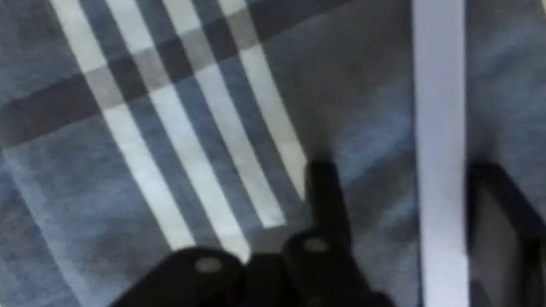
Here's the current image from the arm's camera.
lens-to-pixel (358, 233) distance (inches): 6.6
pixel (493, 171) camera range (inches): 6.2
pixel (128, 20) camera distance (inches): 6.1
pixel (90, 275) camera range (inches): 6.9
